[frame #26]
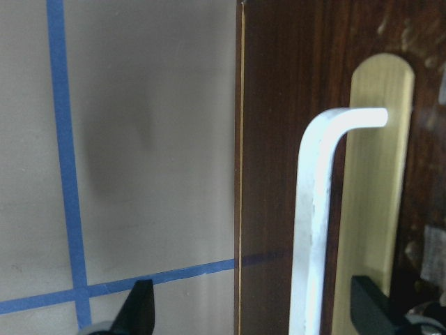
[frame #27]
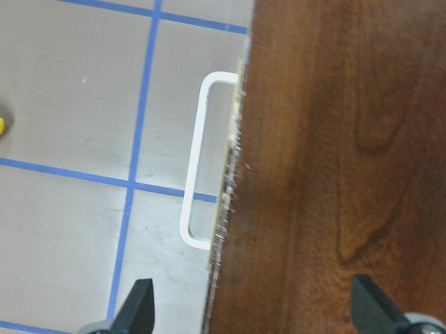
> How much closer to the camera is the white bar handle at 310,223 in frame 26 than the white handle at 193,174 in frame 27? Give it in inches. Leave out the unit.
13.2
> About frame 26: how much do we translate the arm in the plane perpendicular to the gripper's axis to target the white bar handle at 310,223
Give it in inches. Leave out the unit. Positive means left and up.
[-0.8, 1.6]
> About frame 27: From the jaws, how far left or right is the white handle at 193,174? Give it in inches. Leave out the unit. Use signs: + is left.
2.4
